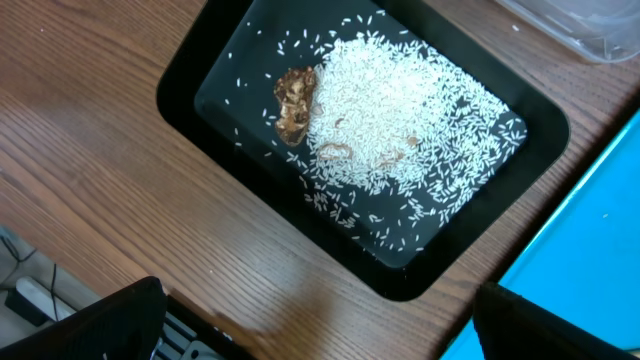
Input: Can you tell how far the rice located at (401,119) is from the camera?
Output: Measured from the camera, the rice located at (401,119) is 26.6 cm away.
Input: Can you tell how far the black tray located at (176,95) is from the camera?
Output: Measured from the camera, the black tray located at (176,95) is 27.7 cm away.
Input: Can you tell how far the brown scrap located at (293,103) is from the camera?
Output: Measured from the camera, the brown scrap located at (293,103) is 25.8 cm away.
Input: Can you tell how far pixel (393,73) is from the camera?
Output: Measured from the camera, pixel (393,73) is 26.1 cm away.
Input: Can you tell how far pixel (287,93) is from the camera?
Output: Measured from the camera, pixel (287,93) is 25.4 cm away.
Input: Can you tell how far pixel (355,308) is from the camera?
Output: Measured from the camera, pixel (355,308) is 31.0 cm away.
